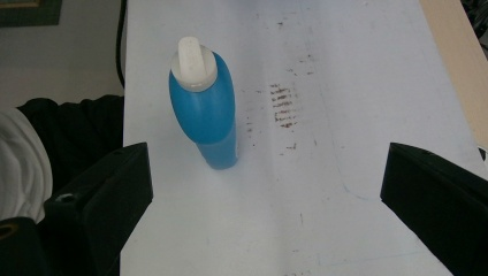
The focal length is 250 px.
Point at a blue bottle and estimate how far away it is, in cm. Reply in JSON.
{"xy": [200, 81], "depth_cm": 17.9}
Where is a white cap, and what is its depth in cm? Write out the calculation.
Pixel: (193, 66)
Edges: (177, 52), (212, 82)
Span in the image = √((212 - 177)² + (82 - 52)²) = 46 px
Real span ≈ 3.1 cm
Depth = focal length · real span / span in the image = 250 · 3.1 / 46 = 16.8 cm
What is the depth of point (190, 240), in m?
0.323
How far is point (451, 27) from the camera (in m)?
0.435
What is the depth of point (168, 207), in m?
0.335
